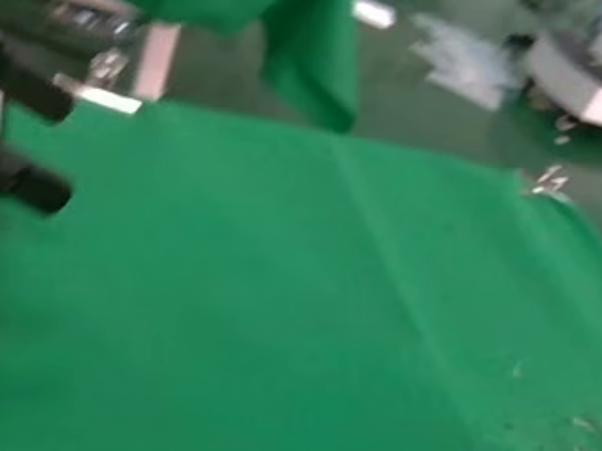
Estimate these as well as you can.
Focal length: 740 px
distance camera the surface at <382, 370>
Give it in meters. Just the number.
0.51

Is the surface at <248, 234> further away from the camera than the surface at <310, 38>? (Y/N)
N

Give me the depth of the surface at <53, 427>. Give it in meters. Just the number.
0.39

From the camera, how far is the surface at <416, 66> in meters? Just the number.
2.91

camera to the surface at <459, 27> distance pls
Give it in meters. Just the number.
3.43

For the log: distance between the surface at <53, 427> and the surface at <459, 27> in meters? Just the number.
3.32

